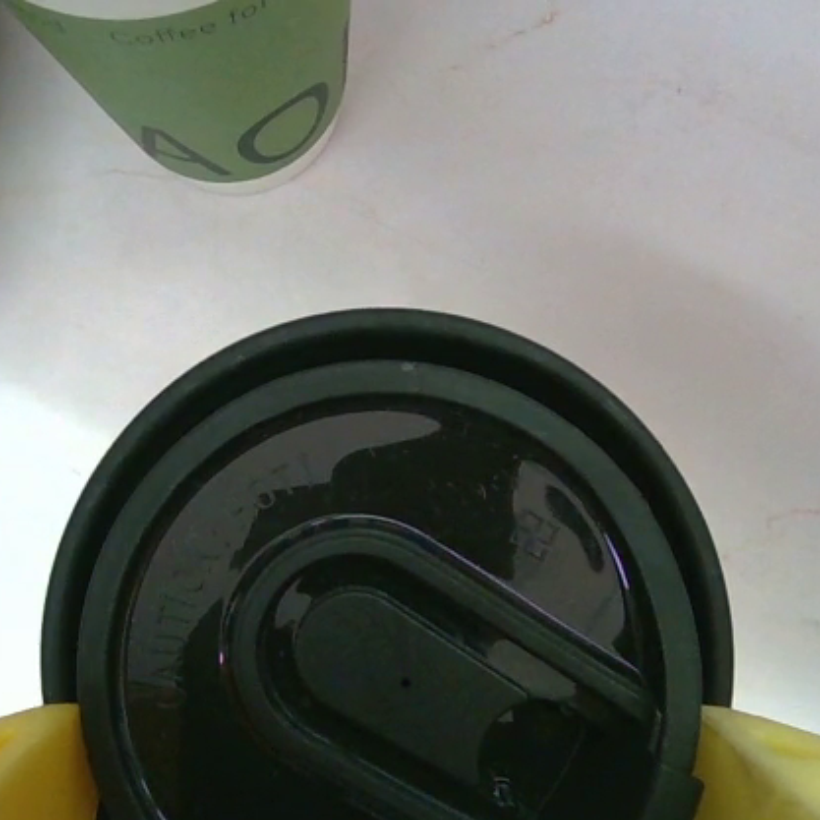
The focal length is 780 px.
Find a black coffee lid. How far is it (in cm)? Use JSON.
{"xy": [386, 628], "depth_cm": 8.7}
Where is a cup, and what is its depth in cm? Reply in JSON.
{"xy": [229, 87], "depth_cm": 15.9}
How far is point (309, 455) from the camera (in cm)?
9.3
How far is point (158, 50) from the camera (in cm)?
14.0
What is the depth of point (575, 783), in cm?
8.6
